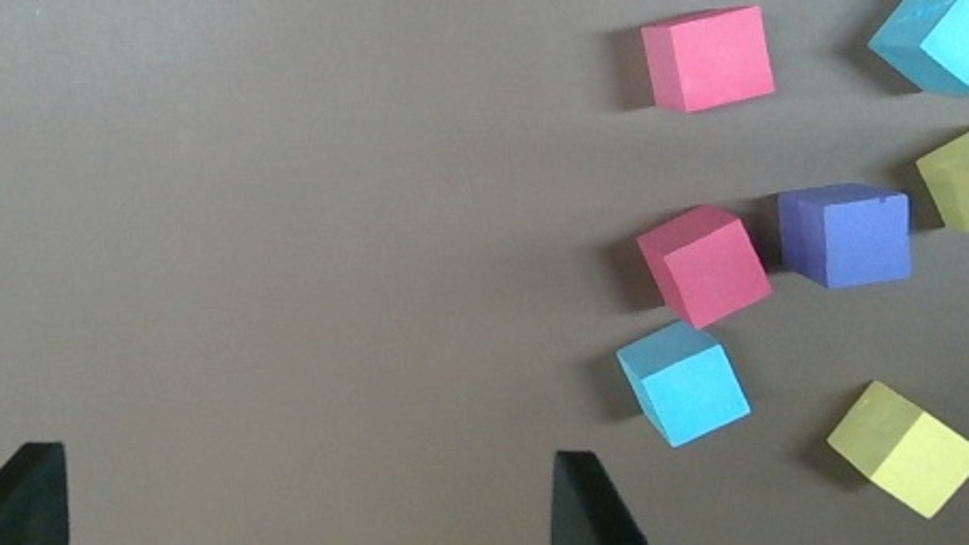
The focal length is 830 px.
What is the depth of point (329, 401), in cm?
64.1
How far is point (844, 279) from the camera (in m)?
0.567
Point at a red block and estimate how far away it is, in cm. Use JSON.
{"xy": [701, 256], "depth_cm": 56.5}
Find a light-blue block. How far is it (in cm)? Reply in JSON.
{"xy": [682, 377], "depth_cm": 58.0}
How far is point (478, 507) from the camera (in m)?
0.656
